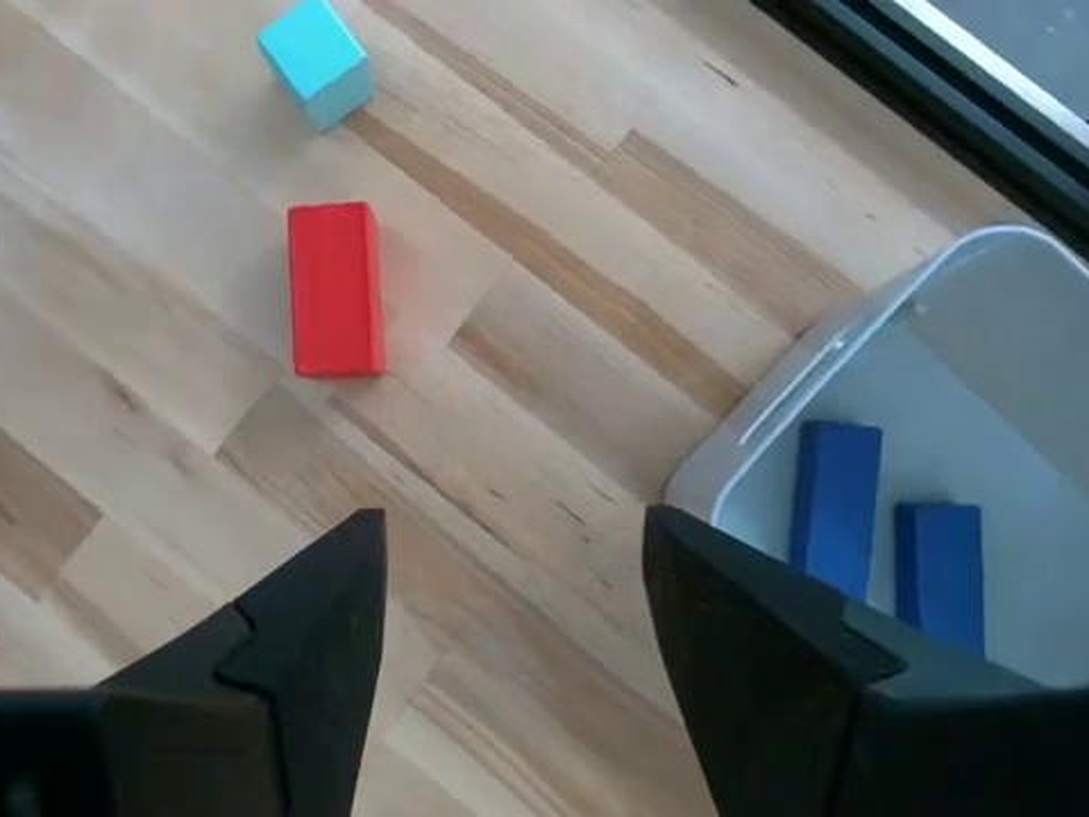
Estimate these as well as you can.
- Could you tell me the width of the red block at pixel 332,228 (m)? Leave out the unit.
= 0.031
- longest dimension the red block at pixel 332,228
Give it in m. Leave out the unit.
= 0.061
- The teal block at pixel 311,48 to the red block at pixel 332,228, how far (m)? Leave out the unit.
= 0.066
